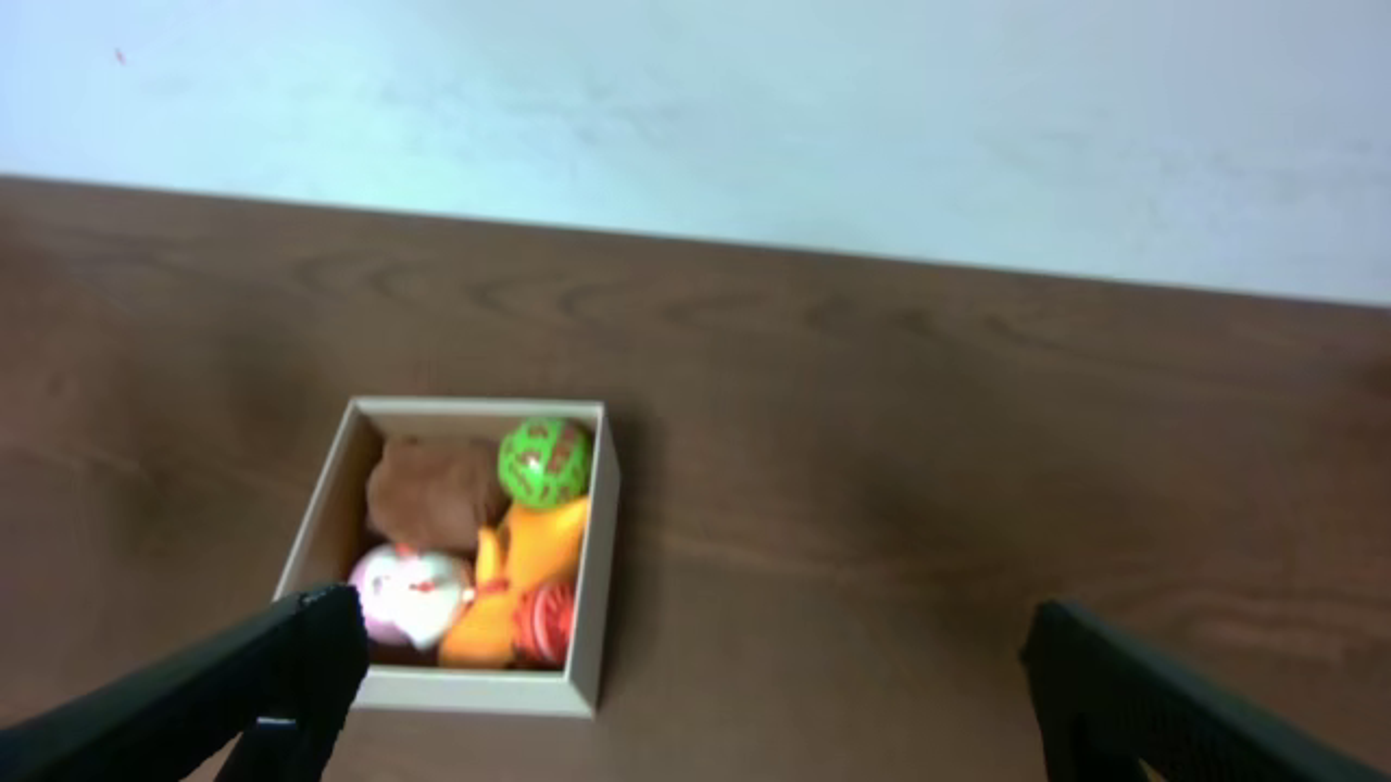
[request] in camera coordinates (x right, y up, z backward), what is the position of the green ball? use inches.
[reply] [-3.7, -1.5, -18.6]
[request] Tell me the coordinates of the orange toy in the camera's frame of reference, where the axes are x right, y up, z backward, in inches.
[reply] [-3.9, -3.9, -18.8]
